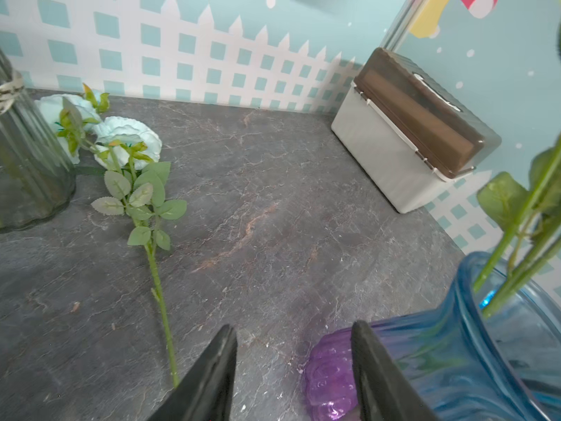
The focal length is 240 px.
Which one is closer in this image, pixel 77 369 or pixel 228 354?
pixel 228 354

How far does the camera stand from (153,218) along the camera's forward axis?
12.60 inches

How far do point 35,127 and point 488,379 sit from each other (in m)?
0.37

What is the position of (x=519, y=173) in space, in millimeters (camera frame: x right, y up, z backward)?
(535, 78, -493)

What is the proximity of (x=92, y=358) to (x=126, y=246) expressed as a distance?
107mm

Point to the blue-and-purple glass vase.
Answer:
[462, 349]

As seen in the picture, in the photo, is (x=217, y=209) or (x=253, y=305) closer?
(x=253, y=305)

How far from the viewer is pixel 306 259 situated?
0.37m

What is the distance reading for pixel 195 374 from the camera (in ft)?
0.23

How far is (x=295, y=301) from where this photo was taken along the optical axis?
325 mm

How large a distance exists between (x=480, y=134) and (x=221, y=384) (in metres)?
0.56

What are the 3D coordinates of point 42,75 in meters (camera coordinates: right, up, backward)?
(-0.377, 0.201, -0.389)

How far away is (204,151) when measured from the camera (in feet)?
1.41

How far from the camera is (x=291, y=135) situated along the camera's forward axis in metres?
0.57

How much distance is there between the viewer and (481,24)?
0.51 m

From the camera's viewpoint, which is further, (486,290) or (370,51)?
(370,51)

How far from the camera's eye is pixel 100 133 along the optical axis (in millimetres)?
299

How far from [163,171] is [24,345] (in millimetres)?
214
